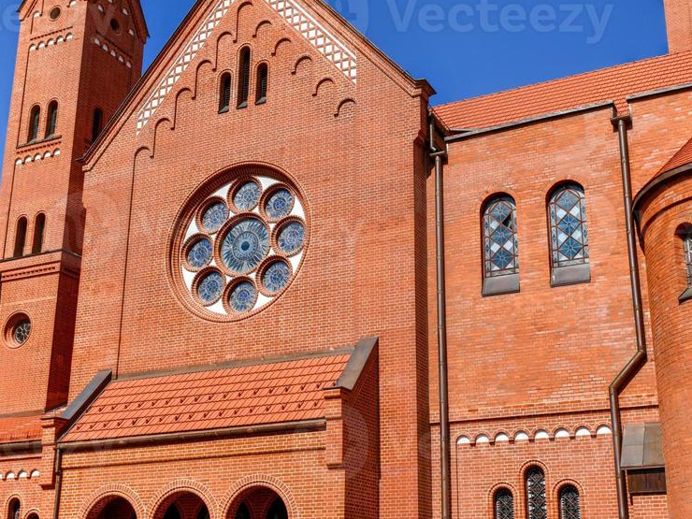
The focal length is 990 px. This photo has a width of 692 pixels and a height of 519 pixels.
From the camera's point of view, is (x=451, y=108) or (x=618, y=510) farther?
(x=451, y=108)

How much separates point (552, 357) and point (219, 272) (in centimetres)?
790

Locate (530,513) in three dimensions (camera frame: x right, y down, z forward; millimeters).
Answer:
(3358, 4621, 17903)

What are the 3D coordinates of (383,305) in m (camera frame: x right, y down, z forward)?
(0.76, 0.91, 19.64)

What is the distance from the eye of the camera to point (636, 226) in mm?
18313

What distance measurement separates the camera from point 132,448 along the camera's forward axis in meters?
19.7

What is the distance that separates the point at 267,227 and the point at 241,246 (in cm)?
77

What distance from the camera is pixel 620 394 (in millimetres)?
17512

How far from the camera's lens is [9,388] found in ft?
89.6

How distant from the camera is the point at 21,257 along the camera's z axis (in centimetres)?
2872

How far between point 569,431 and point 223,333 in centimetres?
774

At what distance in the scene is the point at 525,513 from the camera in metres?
17.9

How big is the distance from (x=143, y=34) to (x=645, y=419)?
22682 mm

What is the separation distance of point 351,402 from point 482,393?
2706 mm

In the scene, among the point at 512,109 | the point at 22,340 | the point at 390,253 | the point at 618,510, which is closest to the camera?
the point at 618,510

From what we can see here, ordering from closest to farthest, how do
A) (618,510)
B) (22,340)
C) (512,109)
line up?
(618,510) → (512,109) → (22,340)

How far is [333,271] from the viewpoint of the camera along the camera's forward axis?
20492mm

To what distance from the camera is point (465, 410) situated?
745 inches

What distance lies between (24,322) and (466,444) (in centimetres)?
1463

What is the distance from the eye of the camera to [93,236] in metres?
24.1

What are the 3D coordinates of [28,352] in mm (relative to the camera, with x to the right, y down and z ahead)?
(-8572, 2506, 27357)

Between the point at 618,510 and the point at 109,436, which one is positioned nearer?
the point at 618,510

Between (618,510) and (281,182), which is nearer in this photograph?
(618,510)
